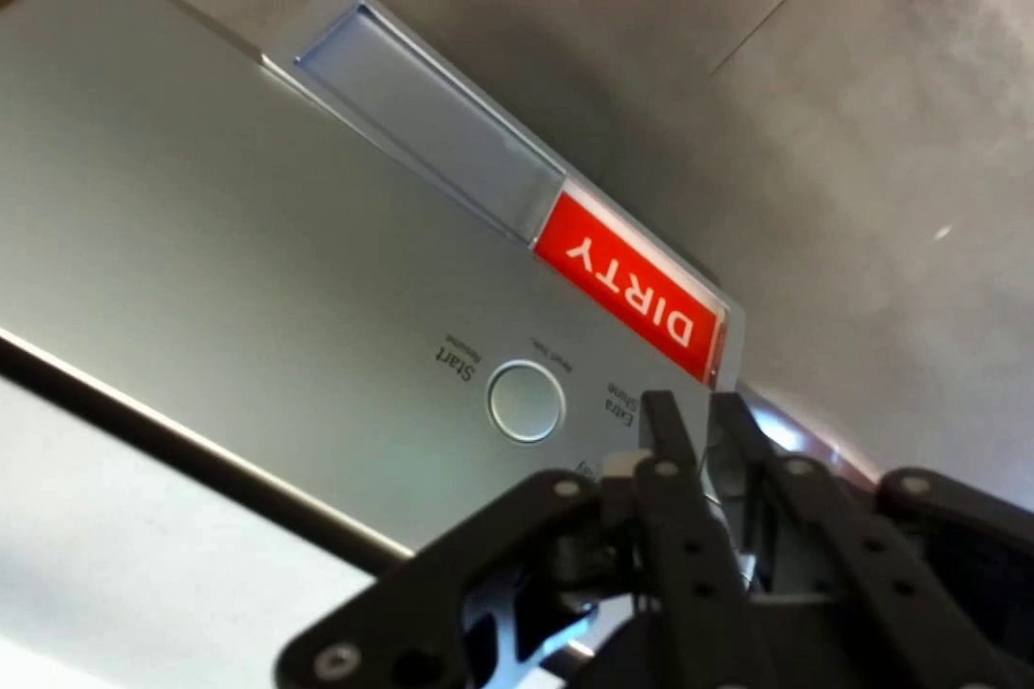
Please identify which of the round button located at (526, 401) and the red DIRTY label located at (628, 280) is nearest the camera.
the round button
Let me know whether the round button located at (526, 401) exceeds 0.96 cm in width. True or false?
true
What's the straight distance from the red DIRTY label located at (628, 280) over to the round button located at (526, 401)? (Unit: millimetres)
72 mm
